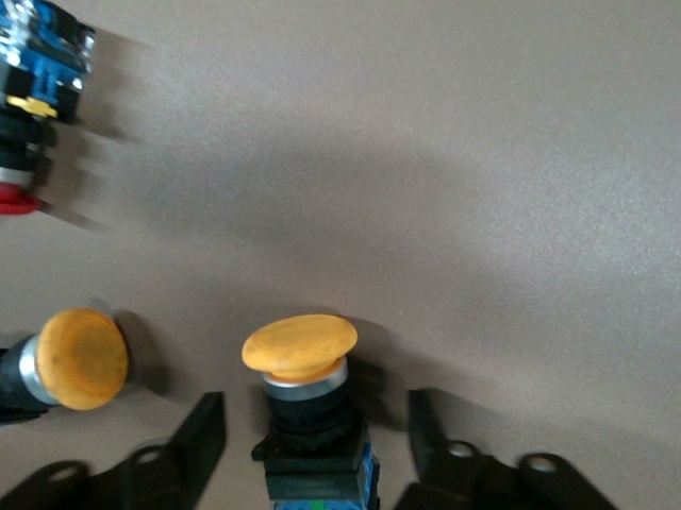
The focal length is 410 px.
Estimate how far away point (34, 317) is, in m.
0.179
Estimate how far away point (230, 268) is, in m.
0.160
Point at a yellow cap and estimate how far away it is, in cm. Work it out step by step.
Location: (81, 355)
Opposite edges: (82, 308), (82, 409)
Span in pixels = 409 - 308 = 101 px
Real span ≈ 3.7 cm
Distance = focal length · real span / span in pixels = 410 · 3.7 / 101 = 15.0 cm
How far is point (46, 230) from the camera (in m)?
0.172
